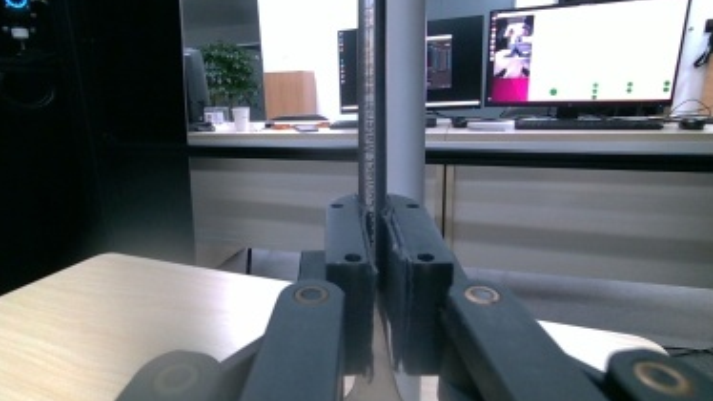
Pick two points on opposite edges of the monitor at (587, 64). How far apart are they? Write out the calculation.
True span ~ 34.7 cm
Endpoints: (582, 4), (592, 106)
Apparent span = sqrt((592 - 582)**2 + (106 - 4)**2) = 102 px
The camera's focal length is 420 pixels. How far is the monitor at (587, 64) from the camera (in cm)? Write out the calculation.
Distance = focal length * true span / apparent span = 420 * 34.7 / 102 = 142.9 cm
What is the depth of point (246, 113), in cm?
185.7
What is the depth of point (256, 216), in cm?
175.4
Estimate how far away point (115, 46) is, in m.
1.371
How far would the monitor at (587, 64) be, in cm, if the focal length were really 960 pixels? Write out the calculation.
Distance = focal length * true span / apparent span = 960 * 34.7 / 102 = 326.6 cm
